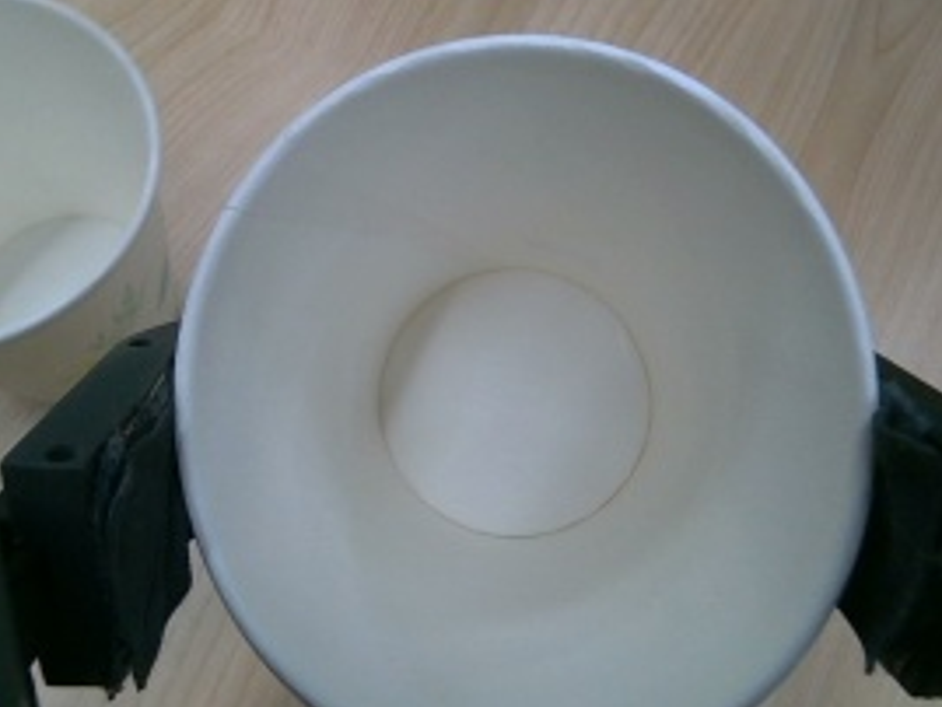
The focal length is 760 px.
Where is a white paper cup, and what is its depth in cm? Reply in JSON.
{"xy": [530, 383], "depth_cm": 12.3}
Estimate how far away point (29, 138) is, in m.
0.18
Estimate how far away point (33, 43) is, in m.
0.15
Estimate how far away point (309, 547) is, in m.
0.09
